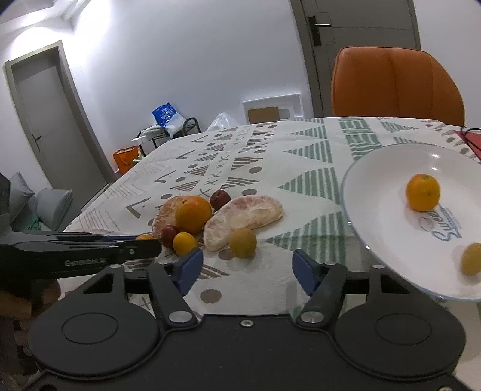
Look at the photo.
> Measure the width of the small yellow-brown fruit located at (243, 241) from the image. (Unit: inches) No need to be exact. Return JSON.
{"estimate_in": 1}
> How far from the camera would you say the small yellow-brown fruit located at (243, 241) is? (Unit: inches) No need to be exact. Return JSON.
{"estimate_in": 8}
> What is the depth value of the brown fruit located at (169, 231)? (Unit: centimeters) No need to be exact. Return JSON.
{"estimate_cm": 23}
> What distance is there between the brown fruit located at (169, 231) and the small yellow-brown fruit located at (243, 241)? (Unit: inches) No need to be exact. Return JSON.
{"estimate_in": 3}
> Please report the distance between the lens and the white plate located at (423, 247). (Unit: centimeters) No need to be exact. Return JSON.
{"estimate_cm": 14}
